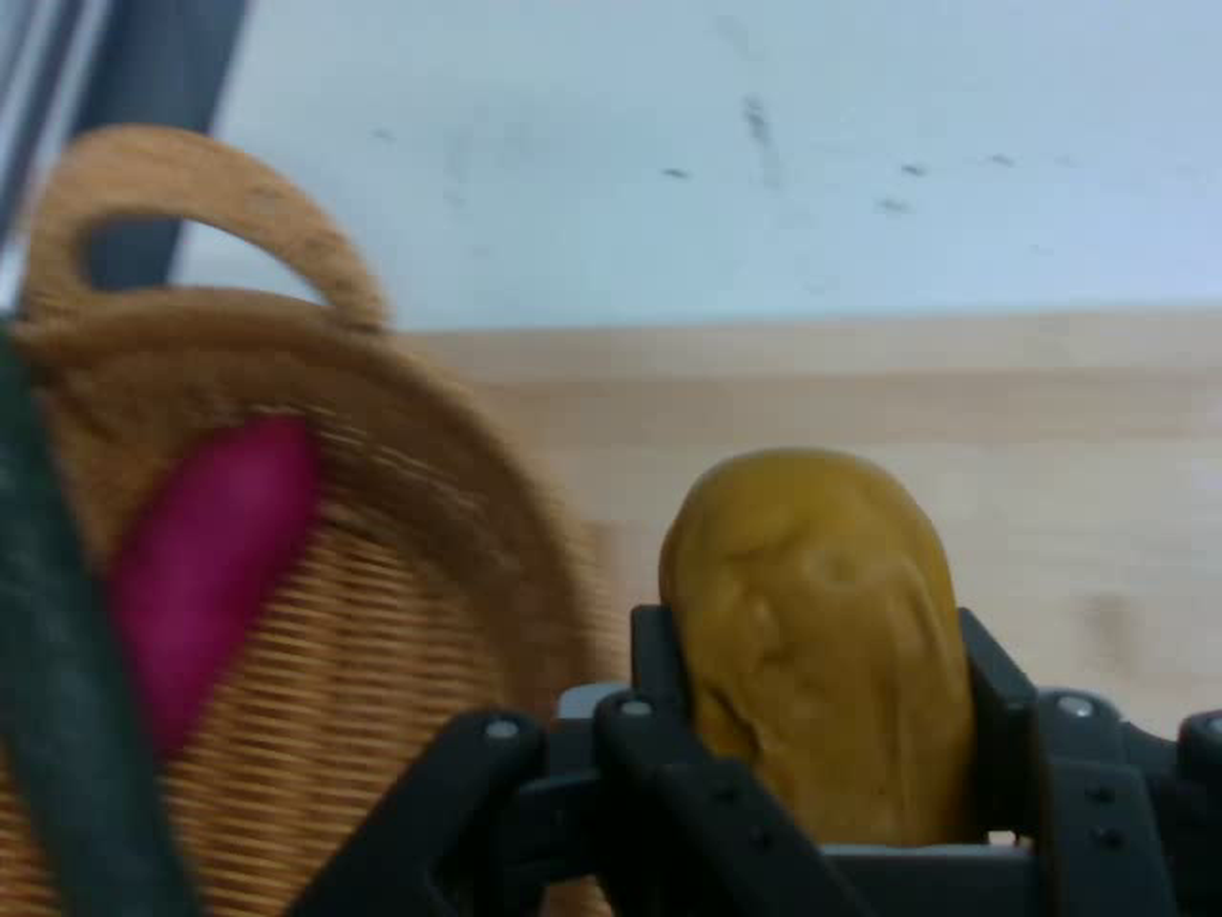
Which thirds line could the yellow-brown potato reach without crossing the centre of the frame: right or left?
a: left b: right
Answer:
b
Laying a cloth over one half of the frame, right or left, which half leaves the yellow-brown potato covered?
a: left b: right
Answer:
b
